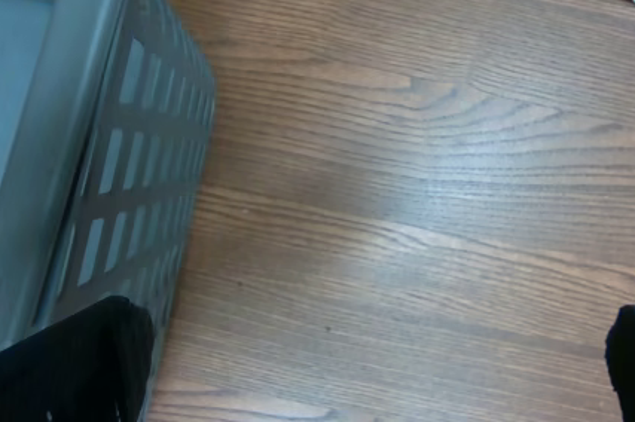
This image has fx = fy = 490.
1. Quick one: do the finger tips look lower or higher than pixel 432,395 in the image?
higher
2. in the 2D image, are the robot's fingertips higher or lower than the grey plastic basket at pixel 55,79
lower
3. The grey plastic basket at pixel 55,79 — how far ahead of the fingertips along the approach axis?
around 0.041 m
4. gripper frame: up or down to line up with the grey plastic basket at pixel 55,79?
up
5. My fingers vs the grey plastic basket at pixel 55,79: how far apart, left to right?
left: 0.076 m
